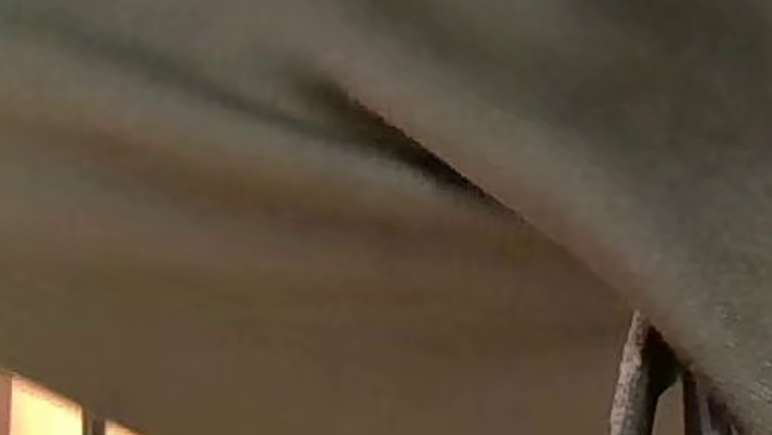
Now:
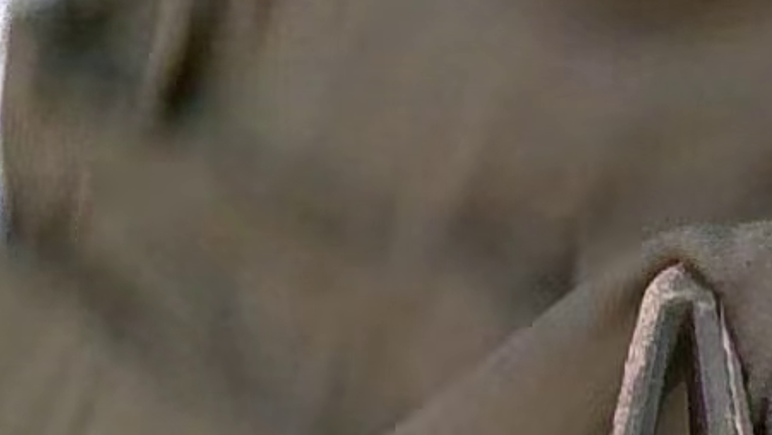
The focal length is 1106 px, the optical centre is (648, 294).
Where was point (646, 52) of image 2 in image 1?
out of view
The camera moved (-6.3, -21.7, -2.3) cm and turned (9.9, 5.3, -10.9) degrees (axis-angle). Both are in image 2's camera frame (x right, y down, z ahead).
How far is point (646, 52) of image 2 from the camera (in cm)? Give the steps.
Match in image 1: out of view, so can't triangulate
Estimated depth ≈ 23.2 cm
